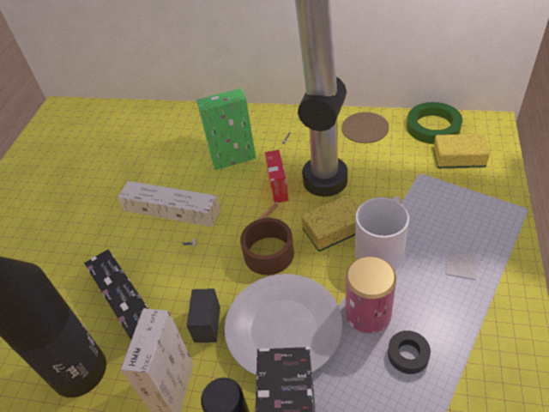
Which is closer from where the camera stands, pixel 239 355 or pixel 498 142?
pixel 239 355

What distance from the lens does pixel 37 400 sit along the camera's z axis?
803mm

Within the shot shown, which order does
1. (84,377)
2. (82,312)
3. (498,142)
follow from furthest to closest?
(498,142) > (82,312) > (84,377)

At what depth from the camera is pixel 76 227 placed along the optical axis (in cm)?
103.6

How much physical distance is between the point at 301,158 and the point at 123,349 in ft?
1.71

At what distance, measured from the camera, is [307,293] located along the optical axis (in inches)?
34.22

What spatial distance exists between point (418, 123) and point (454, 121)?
0.244 feet

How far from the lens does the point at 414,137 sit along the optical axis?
1.11 meters

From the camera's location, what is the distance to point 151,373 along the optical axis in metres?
0.65

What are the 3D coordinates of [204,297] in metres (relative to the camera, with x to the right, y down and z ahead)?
(-0.111, 0.145, 0.832)

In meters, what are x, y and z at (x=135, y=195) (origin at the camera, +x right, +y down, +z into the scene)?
(-0.271, -0.021, 1.023)

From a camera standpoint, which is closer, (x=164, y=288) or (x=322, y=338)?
(x=322, y=338)

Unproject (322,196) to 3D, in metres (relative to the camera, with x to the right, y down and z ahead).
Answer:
(0.093, -0.019, 1.022)

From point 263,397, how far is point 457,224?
52.5cm

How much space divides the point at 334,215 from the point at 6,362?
0.60 meters

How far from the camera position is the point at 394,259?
2.857 ft

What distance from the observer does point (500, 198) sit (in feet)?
3.22

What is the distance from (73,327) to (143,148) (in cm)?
54.5

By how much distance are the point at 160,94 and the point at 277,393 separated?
2.910 ft

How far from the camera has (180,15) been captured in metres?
1.11

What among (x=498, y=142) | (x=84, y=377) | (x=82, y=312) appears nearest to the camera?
(x=84, y=377)

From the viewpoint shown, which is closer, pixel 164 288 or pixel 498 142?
pixel 164 288

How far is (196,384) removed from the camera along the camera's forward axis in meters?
0.80
